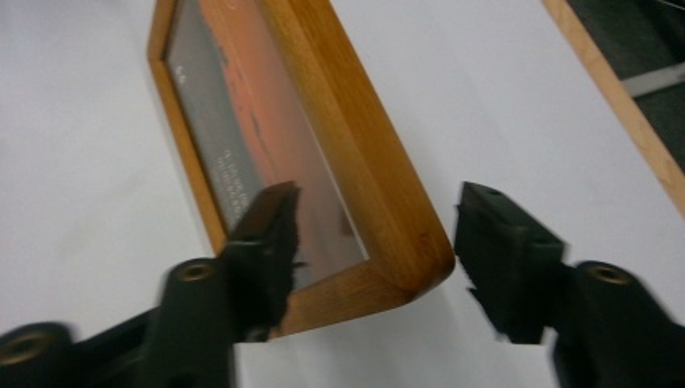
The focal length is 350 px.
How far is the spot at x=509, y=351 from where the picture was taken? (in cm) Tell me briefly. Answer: Maybe 20.6 cm.
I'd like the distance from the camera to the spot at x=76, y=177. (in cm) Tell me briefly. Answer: It's about 18.4 cm away.
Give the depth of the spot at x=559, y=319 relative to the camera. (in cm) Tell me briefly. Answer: The camera is 6.8 cm from the spot at x=559, y=319.
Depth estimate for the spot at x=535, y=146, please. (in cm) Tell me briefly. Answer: Roughly 25.6 cm from the viewpoint.
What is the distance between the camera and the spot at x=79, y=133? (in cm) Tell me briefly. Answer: 19.1 cm from the camera.
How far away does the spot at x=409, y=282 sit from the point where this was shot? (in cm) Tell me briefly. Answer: The depth is 7.3 cm.
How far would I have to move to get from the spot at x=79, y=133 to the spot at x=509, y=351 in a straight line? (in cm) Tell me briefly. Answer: About 27.4 cm, straight-line.
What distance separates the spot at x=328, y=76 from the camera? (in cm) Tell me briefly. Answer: About 8.1 cm from the camera.
